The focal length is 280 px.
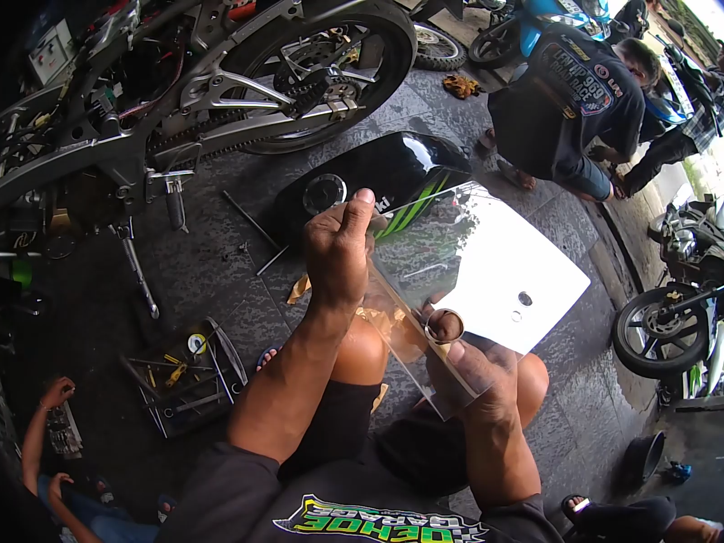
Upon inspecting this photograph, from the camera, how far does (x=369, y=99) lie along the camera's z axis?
0.762 meters

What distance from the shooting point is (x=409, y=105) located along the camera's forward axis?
0.987m

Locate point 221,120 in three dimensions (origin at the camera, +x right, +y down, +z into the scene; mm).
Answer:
(-286, -297, 445)

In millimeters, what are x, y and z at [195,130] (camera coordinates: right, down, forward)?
(-335, -274, 429)

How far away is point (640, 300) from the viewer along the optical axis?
81.8 cm

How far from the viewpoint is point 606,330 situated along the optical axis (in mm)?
835

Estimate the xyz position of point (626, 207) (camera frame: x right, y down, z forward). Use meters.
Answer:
(1.744, -0.434, 1.186)

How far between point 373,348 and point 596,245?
1280 millimetres

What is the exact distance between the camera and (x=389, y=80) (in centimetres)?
67.8

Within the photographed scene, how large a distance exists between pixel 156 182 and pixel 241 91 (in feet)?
0.841

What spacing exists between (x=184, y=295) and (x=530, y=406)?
844 mm

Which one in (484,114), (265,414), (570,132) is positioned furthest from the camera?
(484,114)

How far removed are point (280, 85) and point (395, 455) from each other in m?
0.880

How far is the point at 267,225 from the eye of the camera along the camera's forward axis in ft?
2.533

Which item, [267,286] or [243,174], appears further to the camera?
[243,174]

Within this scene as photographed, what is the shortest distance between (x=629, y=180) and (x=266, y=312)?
7.265 ft

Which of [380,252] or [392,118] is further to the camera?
[392,118]

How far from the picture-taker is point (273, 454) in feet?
0.883

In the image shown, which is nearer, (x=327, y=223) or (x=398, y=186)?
(x=327, y=223)

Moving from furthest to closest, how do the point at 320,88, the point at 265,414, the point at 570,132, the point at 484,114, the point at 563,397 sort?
the point at 484,114
the point at 563,397
the point at 570,132
the point at 320,88
the point at 265,414

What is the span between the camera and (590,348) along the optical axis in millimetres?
809

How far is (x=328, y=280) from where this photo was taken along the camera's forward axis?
0.250 m

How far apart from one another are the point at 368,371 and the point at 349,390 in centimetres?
3.3
